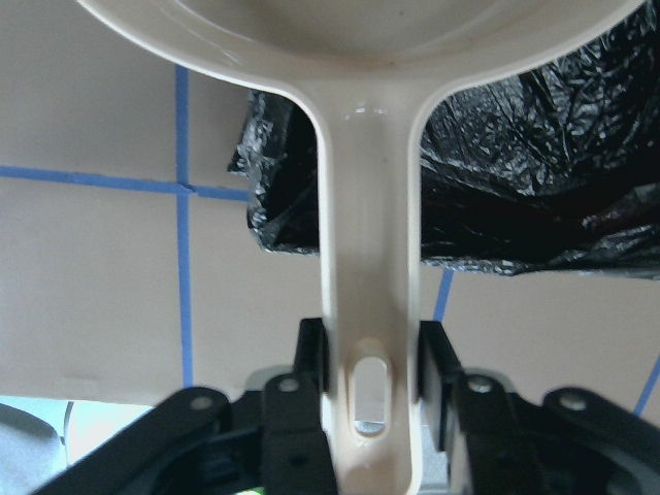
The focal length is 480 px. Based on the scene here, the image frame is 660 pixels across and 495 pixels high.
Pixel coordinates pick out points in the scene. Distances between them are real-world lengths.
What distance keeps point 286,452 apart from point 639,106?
355mm

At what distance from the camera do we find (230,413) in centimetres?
10.4

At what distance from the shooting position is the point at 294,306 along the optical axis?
421 mm

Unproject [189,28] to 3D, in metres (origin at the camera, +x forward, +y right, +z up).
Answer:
(0.149, -0.046, 0.068)

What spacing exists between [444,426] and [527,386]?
384mm

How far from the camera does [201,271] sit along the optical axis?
408 mm

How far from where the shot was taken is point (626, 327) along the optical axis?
43.8cm

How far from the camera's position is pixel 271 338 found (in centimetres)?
43.1

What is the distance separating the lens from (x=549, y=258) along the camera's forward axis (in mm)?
328

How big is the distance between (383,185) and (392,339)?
0.048 m

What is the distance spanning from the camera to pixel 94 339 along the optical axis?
0.425 metres

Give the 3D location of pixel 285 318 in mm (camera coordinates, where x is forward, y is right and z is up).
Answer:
(424, -44, -64)

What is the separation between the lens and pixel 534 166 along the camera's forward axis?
347 millimetres

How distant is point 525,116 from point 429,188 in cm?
8.3

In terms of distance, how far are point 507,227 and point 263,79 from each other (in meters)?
0.251

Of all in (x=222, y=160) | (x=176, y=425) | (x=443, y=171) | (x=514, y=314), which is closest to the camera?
(x=176, y=425)

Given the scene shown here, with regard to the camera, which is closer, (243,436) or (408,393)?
(243,436)

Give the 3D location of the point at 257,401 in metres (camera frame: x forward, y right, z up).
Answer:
(0.108, -0.018, -0.035)

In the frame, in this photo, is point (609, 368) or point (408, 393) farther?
point (609, 368)

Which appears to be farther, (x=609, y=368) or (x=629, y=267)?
(x=609, y=368)

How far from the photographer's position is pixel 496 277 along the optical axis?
418mm

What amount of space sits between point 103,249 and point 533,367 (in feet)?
1.312

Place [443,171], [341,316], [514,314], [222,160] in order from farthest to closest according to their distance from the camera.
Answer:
[514,314] > [222,160] > [443,171] > [341,316]
